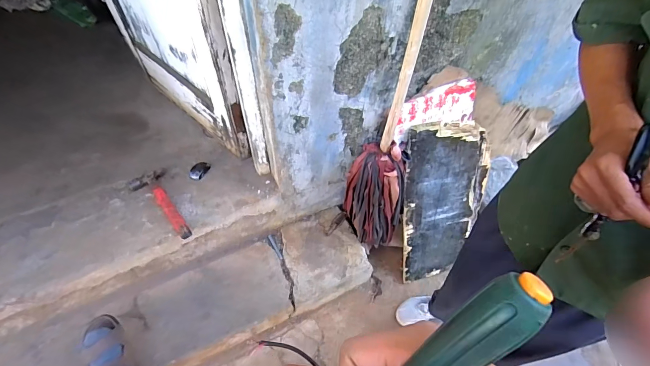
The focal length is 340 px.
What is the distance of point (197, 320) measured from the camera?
1.240 m

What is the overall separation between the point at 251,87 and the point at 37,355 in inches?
42.25

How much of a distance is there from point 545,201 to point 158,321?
3.991 ft

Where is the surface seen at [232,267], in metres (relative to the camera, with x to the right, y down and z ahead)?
(-0.346, 0.318, 1.293)

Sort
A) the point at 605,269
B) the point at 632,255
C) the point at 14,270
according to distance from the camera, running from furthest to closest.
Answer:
the point at 14,270 > the point at 605,269 > the point at 632,255

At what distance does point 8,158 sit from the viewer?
125.1 centimetres

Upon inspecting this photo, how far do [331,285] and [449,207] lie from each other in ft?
1.844

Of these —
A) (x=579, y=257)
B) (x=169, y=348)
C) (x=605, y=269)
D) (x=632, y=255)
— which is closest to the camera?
(x=632, y=255)

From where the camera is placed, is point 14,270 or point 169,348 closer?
point 14,270

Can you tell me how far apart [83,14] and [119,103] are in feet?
2.774

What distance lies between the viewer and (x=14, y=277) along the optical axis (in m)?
1.036

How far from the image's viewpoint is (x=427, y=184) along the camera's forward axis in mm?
1281

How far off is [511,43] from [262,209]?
104.1 cm

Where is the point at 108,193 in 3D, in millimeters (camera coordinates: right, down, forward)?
(-741, 37, 1197)

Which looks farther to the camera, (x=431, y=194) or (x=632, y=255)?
(x=431, y=194)

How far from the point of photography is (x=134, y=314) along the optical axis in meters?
1.182

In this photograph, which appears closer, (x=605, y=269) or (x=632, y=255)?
(x=632, y=255)

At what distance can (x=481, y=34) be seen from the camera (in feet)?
3.518

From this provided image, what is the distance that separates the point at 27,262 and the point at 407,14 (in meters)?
1.305

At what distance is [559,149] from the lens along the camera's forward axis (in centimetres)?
57.4

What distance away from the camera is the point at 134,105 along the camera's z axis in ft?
4.651

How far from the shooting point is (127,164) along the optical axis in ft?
4.084

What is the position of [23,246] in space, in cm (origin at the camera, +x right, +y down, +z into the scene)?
(-92.9, 19.7, 108.2)
